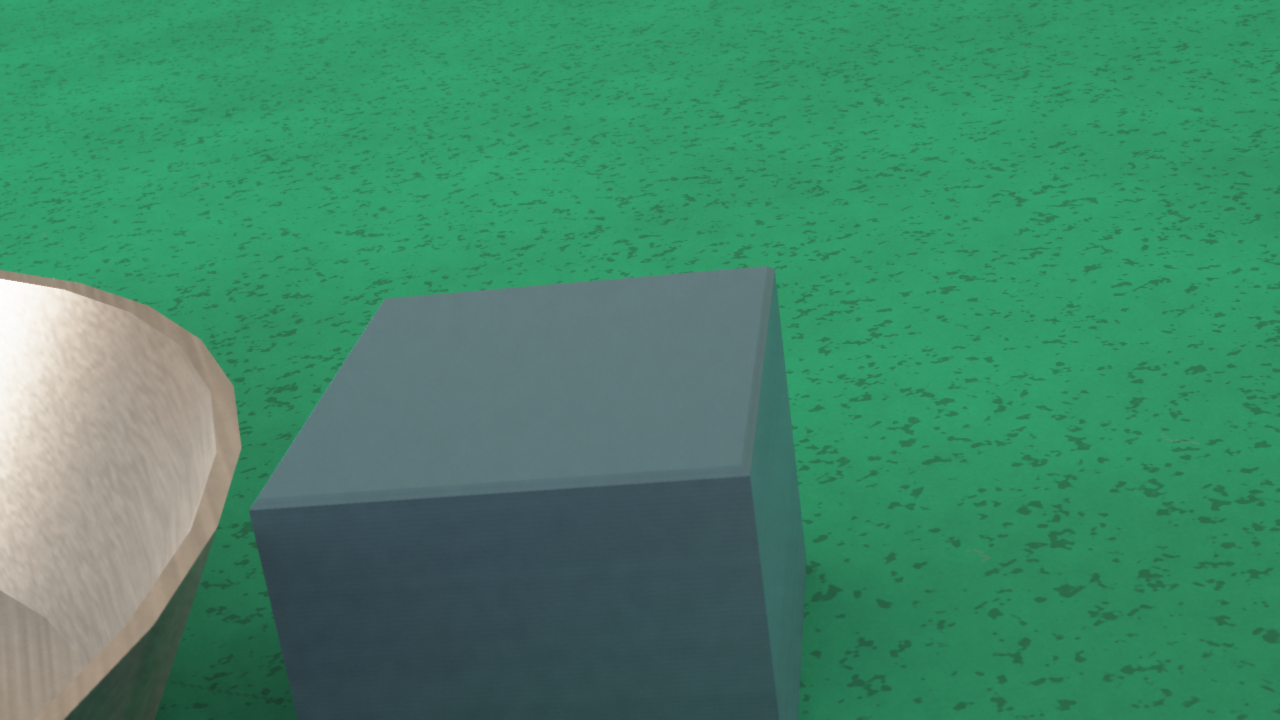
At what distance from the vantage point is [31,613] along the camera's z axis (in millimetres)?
282

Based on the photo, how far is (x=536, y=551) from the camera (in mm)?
205

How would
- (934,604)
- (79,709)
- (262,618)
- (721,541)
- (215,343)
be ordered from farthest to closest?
1. (215,343)
2. (262,618)
3. (934,604)
4. (721,541)
5. (79,709)

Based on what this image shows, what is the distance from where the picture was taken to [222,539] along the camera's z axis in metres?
0.307

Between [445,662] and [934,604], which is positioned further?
[934,604]

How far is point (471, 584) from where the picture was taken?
207 millimetres

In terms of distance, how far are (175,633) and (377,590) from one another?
0.073 feet

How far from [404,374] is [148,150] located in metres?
0.346

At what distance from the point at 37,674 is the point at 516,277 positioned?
167 millimetres

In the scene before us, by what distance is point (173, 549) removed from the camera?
0.767ft

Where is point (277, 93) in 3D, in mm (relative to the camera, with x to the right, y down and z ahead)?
(-116, -86, 602)

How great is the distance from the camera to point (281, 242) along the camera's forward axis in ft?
1.487

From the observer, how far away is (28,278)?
0.982 feet

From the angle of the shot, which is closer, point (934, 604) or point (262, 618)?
point (934, 604)

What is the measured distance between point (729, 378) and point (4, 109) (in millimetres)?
478

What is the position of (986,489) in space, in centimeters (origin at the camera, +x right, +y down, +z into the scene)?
(5.3, 2.0, 28.8)

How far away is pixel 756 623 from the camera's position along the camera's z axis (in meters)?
0.205
